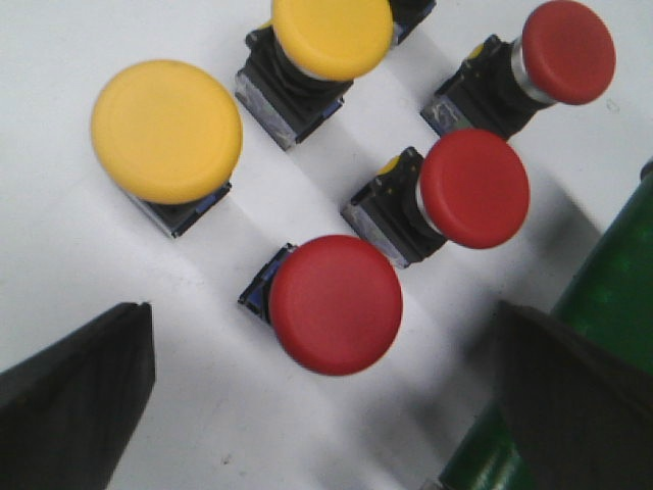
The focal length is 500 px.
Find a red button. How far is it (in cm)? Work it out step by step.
Location: (337, 305)
Endpoints: (335, 236), (335, 374)
Size in the image = 374 - 236 = 138 px
Physical size ≈ 3.7 cm
Depth = focal length · physical size / size in the image = 500 · 3.7 / 138 = 13.4 cm
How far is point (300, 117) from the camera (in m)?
0.188
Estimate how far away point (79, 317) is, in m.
0.185
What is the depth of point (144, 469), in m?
0.184
